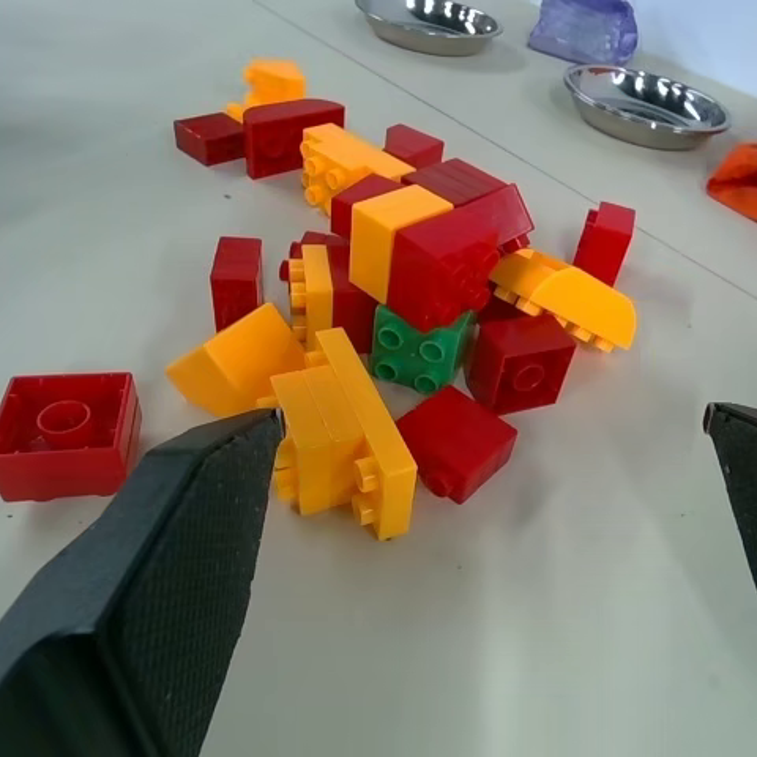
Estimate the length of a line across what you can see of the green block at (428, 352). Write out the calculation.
Actual span ~ 3.2 cm
Endpoints: (372, 347), (461, 355)
Span in pixels = sqrt((461 - 372)**2 + (355 - 347)**2) = 89 px
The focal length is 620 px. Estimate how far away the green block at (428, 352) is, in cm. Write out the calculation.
Distance = focal length * actual span / span in pixels = 620 * 3.2 / 89 = 22.3 cm
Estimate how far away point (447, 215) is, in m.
0.20
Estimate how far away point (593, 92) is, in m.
0.54
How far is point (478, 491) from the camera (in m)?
0.20
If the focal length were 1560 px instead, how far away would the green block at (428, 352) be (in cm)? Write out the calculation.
Distance = focal length * actual span / span in pixels = 1560 * 3.2 / 89 = 56.1 cm
